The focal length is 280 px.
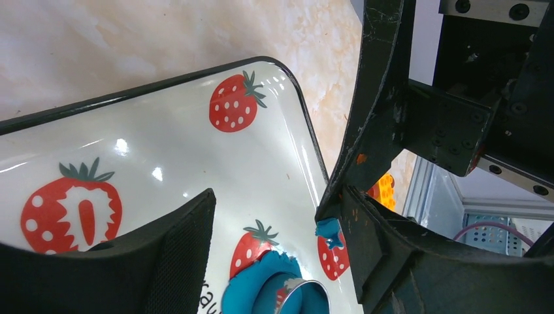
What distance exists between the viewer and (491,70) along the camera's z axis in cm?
12.9

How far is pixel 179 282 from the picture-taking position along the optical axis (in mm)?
91

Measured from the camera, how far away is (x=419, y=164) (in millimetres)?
525

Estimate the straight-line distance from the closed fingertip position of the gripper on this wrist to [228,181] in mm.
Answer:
92

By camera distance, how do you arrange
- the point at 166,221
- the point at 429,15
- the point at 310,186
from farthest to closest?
the point at 429,15 > the point at 310,186 > the point at 166,221

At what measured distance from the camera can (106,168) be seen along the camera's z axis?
0.557 feet

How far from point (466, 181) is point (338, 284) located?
0.508 metres

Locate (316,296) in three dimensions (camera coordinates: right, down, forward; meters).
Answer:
(0.032, 0.130, 0.262)

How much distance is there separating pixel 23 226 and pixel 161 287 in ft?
0.388

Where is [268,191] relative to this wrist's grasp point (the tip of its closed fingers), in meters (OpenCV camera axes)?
(-0.012, 0.013, 0.111)

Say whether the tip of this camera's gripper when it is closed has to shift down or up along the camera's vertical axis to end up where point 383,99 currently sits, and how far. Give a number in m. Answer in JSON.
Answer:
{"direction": "up", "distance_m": 0.048}

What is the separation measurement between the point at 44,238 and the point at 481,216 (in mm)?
840

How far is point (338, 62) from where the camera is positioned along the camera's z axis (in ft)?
1.175

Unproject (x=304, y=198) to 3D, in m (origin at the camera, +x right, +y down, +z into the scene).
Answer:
(0.024, 0.043, 0.295)

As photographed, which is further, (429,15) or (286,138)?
(429,15)

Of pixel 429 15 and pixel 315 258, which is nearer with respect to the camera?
pixel 315 258

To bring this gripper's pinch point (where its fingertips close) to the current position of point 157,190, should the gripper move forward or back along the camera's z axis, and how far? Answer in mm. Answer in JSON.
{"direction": "forward", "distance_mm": 41}

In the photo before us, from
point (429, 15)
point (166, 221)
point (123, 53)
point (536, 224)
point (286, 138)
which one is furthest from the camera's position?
point (536, 224)

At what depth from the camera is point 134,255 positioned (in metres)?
0.064

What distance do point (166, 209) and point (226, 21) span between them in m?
0.162

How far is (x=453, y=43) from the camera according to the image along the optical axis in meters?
0.135

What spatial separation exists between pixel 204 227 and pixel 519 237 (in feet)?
2.575

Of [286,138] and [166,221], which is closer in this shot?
[166,221]

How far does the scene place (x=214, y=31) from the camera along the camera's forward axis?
23.1 centimetres

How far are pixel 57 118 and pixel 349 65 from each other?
325 mm

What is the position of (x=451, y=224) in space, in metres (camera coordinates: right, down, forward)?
(0.385, 0.153, 0.633)

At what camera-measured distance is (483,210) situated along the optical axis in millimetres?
687
